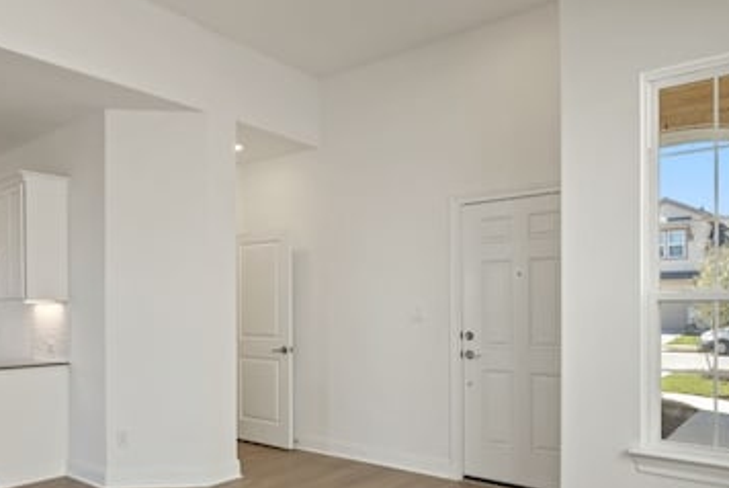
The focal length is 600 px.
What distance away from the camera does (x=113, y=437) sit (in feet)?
14.2

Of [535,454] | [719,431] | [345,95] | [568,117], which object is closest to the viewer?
[719,431]

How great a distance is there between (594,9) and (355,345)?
10.4ft

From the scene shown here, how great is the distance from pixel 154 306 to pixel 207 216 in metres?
0.80

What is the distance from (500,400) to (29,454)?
12.0 ft

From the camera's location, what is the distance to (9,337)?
5.37 meters

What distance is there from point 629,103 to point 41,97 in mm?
3808

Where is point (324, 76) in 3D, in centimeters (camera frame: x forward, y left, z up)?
(569, 37, 151)

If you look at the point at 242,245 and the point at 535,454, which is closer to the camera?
the point at 535,454

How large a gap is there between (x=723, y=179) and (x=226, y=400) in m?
3.61

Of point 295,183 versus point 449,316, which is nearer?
point 449,316

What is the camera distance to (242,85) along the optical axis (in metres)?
5.00

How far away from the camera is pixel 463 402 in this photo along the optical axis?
15.1ft

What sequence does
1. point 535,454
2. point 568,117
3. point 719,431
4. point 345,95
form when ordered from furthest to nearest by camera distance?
1. point 345,95
2. point 535,454
3. point 568,117
4. point 719,431

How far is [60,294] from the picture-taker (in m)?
4.74

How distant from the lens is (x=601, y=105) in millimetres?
3183

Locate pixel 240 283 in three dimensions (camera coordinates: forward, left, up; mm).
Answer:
(6023, 1258, -421)

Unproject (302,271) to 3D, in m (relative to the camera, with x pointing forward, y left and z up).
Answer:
(5.70, 0.60, -0.28)

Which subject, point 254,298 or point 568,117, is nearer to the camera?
point 568,117

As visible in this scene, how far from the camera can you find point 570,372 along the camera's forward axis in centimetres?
315

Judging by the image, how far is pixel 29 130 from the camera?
5109mm

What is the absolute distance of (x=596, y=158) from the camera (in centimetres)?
317

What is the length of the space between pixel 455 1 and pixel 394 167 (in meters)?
1.33
